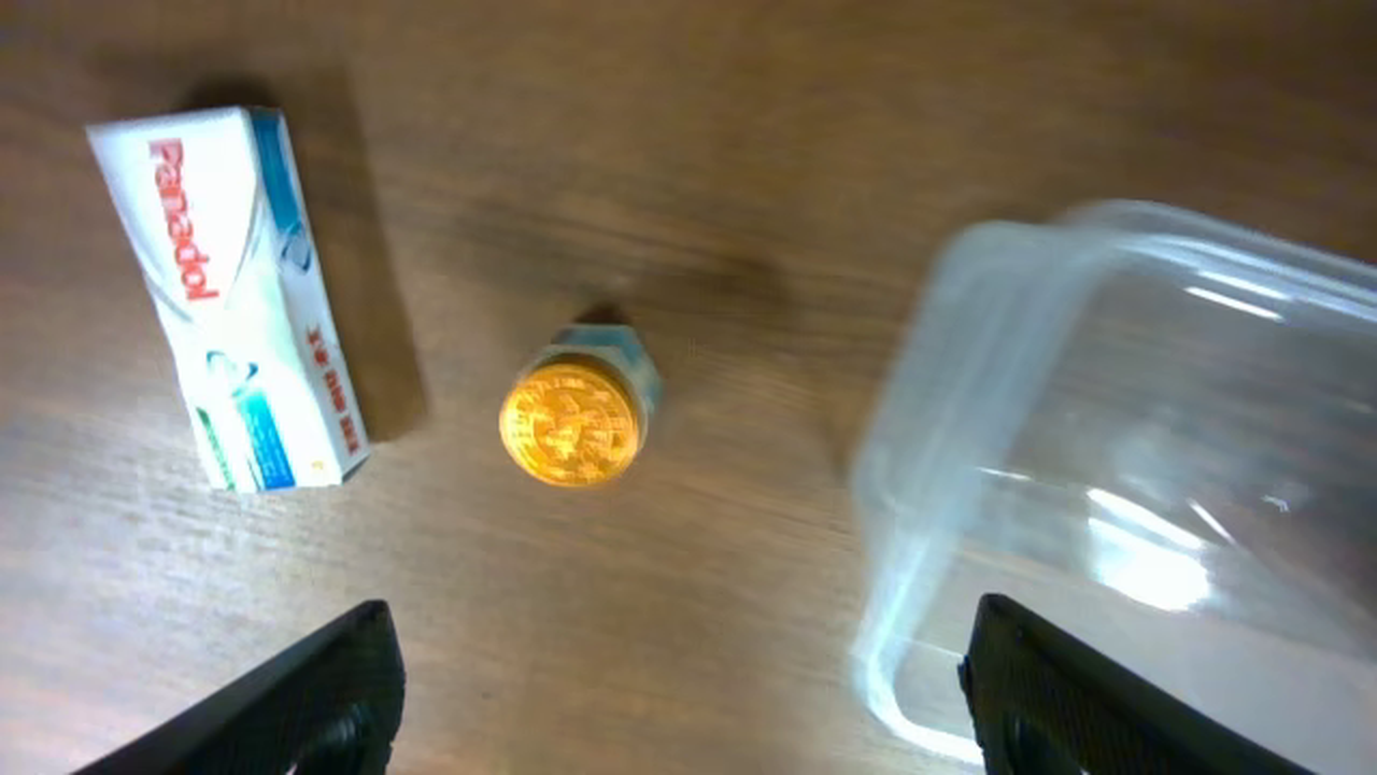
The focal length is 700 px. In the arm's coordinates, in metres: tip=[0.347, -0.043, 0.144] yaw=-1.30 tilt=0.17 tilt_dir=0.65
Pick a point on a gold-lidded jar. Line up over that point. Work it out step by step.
Gold-lidded jar: at (581, 401)
Where the gripper would land: (716, 354)
Gap right in the image ≈ -0.037 m
Gap up in the image ≈ -0.001 m
Image right, in the arm's axes = (cos(yaw), sin(yaw)) = (cos(-1.30), sin(-1.30)) = (0.267, -0.964)
Image up, in the arm's axes = (-sin(yaw), cos(yaw)) = (0.964, 0.267)
Move = gap right · image right + gap up · image up = -0.037 · (0.267, -0.964) + (-0.001) · (0.964, 0.267) = (-0.011, 0.035) m
Target = tip + move = (0.347, -0.043) + (-0.011, 0.035) = (0.336, -0.008) m
Length of the move = √((-0.011)² + 0.035²) = 0.037 m
Lined up before moving (within 0.02 m)? 0.037 ≥ 0.02, so no
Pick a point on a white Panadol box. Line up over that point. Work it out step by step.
White Panadol box: at (199, 168)
Where the gripper would land: (716, 354)
Gap right in the image ≈ -0.155 m
Gap up in the image ≈ 0.061 m
Image right, in the arm's axes = (cos(yaw), sin(yaw)) = (cos(-1.30), sin(-1.30)) = (0.267, -0.964)
Image up, in the arm's axes = (-sin(yaw), cos(yaw)) = (0.964, 0.267)
Move = gap right · image right + gap up · image up = -0.155 · (0.267, -0.964) + 0.061 · (0.964, 0.267) = (0.017, 0.166) m
Target = tip + move = (0.347, -0.043) + (0.017, 0.166) = (0.364, 0.123) m
Length of the move = √(0.017² + 0.166²) = 0.167 m
Lined up before moving (within 0.02 m)? 0.167 ≥ 0.02, so no
